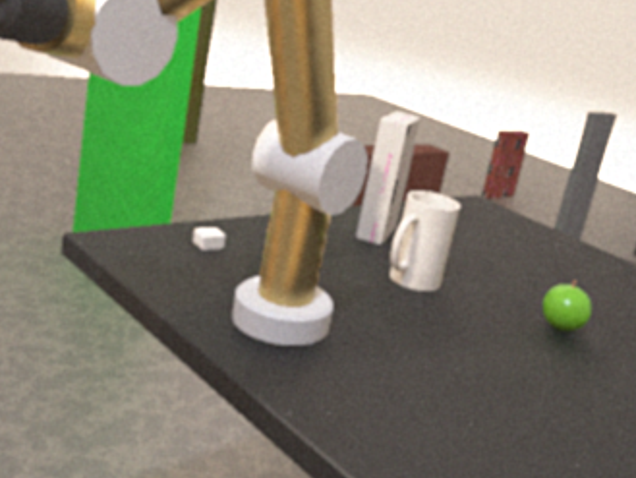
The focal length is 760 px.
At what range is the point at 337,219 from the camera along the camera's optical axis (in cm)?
120.7

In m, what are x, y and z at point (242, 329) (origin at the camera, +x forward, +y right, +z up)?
(0.802, -0.076, -0.092)

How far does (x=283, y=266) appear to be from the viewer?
0.785 m

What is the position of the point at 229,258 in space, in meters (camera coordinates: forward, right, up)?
(0.985, -0.111, -0.023)

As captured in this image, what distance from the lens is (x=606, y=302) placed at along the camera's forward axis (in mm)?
1074

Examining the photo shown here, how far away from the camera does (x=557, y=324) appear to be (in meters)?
0.937

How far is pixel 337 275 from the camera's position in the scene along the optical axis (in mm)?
993

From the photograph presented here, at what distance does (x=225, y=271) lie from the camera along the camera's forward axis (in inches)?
37.14

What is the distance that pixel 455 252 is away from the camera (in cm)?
116.2

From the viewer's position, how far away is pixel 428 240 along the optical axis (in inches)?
38.31

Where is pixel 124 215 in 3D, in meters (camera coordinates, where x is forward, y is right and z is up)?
(2.539, -0.619, 0.078)

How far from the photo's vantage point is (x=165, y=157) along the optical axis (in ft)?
7.651
